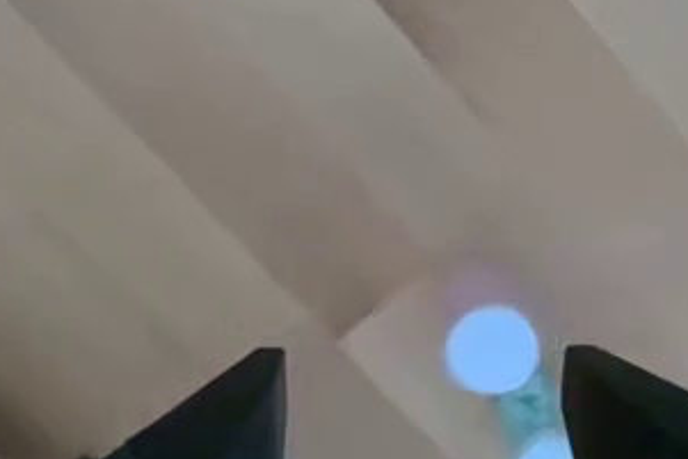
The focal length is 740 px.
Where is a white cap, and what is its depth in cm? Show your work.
Position in the image: (492, 345)
Endpoints: (446, 349), (538, 349)
Size in the image = 538 − 446 = 92 px
Actual size ≈ 2.6 cm
Distance from the camera = focal length × actual size ÷ size in the image = 740 × 2.6 ÷ 92 = 20.9 cm
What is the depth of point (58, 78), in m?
0.262
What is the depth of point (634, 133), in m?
0.253
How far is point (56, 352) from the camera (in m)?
0.287
